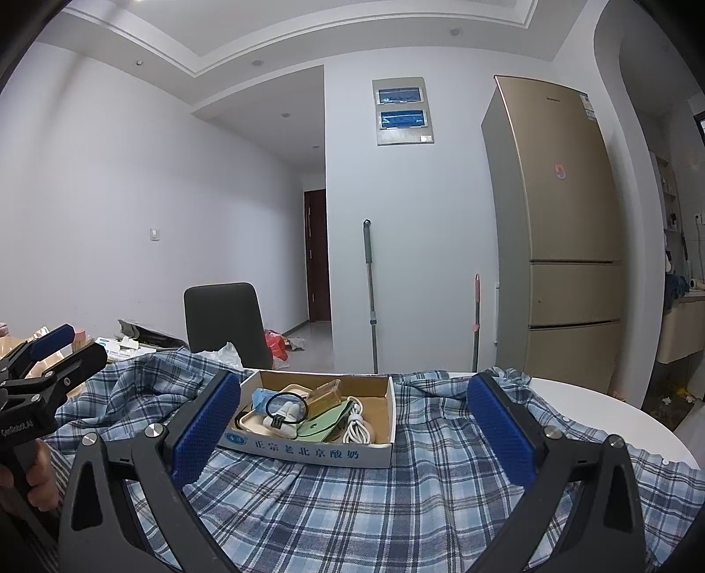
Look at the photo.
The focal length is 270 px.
The spot at pixel (500,102) appears at a camera distance of 0.80 m.
The spot at pixel (136,403) appears at a camera distance of 0.33 m.
The spot at pixel (231,125) appears at a camera distance of 2.16 m.
The spot at pixel (430,228) appears at a camera distance of 1.39 m.
The spot at pixel (323,332) appears at a camera distance of 3.88 m.
